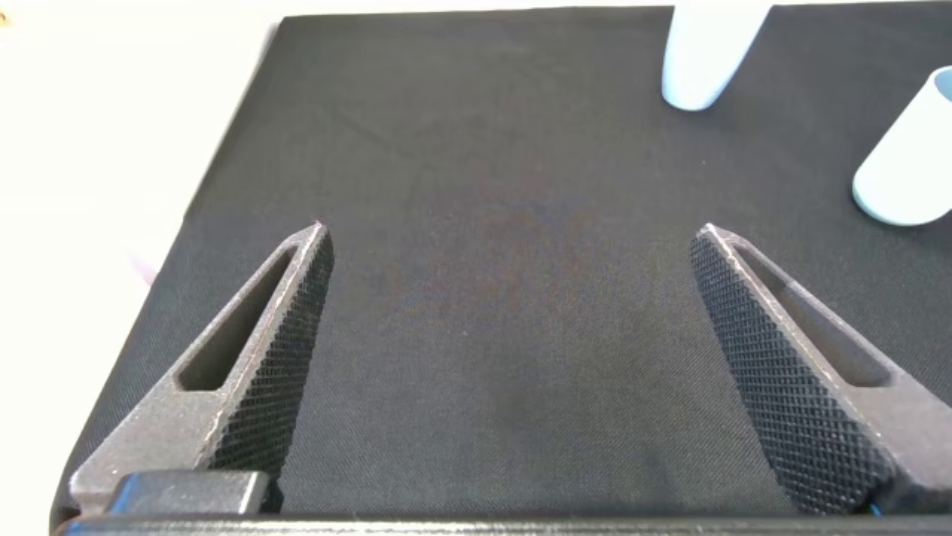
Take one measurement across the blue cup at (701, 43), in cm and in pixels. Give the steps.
Physical span ≈ 7.2 cm
Opposite edges: (669, 27), (740, 64)
Apparent span = √((740 - 669)² + (64 - 27)²) = 80 px
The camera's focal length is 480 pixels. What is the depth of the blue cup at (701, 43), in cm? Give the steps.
Distance = focal length · physical span / apparent span = 480 · 7.2 / 80 = 43.2 cm
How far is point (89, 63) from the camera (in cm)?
46.7
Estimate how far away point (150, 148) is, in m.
0.47
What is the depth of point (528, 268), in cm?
37.4
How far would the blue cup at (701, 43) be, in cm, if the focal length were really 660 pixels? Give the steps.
Distance = focal length · physical span / apparent span = 660 · 7.2 / 80 = 59.4 cm
